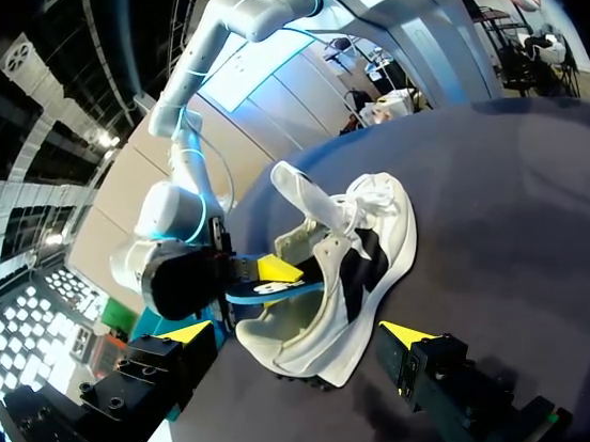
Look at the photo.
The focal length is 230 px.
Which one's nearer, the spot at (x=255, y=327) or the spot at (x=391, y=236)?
The spot at (x=255, y=327)
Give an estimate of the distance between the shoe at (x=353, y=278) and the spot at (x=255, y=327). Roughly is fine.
Approximately 0.1m
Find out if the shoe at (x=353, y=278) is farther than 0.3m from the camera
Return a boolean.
False
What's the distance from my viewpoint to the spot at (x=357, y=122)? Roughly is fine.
Approximately 2.6m
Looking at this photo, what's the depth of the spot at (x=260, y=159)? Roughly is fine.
Approximately 2.3m
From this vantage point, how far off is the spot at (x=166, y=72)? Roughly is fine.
Approximately 4.4m
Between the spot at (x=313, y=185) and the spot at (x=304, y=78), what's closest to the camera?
The spot at (x=313, y=185)
